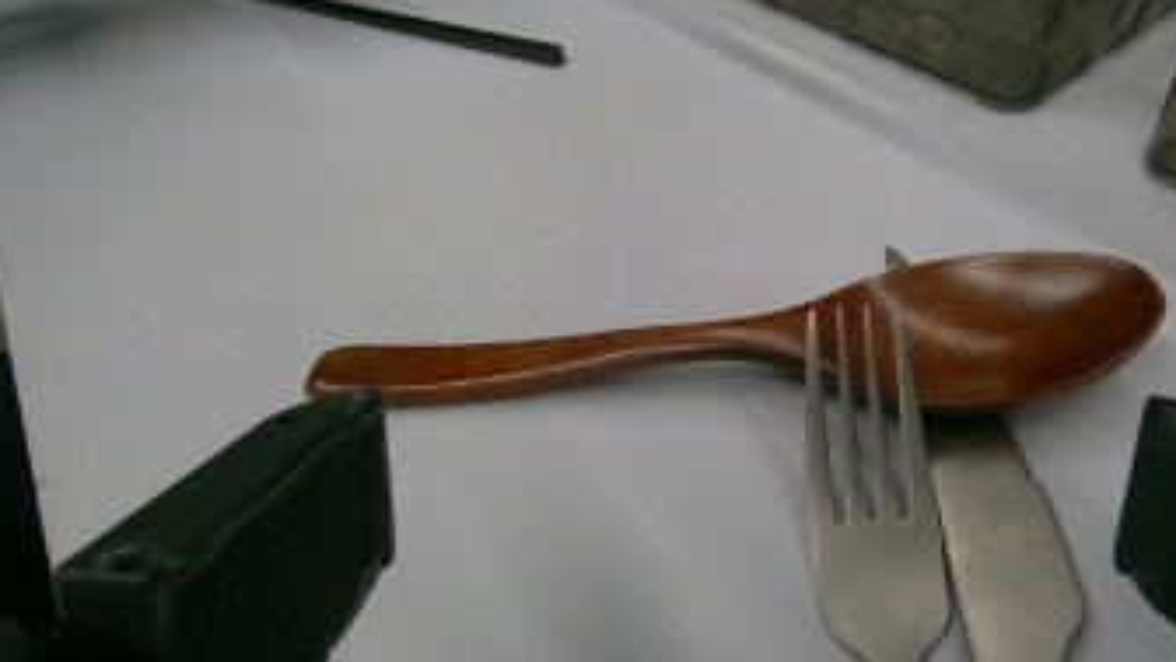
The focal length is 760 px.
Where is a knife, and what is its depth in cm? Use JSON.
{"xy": [1016, 590], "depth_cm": 13.1}
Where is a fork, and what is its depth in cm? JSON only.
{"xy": [873, 537], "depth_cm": 14.0}
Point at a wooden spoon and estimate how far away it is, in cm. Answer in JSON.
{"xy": [1023, 320], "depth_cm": 14.5}
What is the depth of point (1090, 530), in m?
0.14
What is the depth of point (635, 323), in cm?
18.6
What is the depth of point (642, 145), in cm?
23.3
